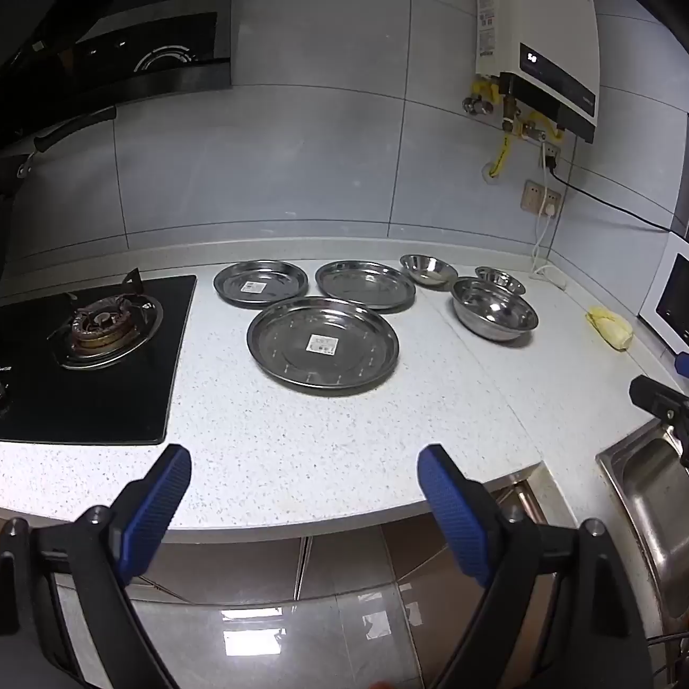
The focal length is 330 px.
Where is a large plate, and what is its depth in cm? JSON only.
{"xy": [319, 343], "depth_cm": 45.9}
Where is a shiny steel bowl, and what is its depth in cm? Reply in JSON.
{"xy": [490, 273], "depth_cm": 64.2}
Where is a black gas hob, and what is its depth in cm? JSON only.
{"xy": [81, 367], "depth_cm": 37.8}
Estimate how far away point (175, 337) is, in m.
0.447
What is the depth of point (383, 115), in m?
0.510
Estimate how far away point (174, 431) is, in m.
0.328
